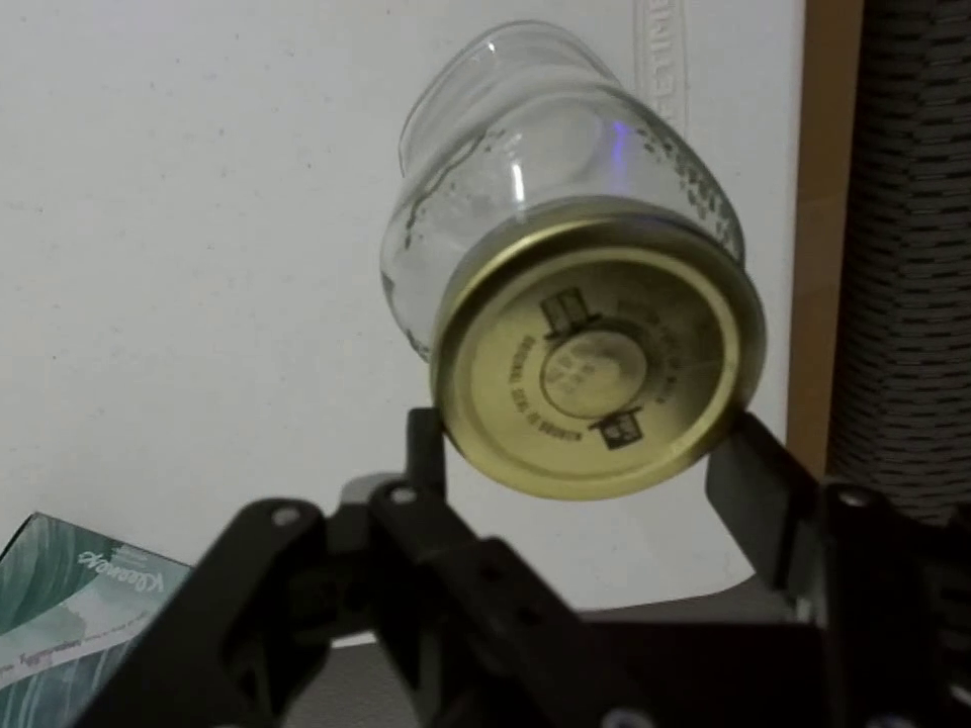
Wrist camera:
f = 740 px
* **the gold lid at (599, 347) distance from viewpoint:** 14.9 centimetres
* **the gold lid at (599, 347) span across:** 6.7 centimetres
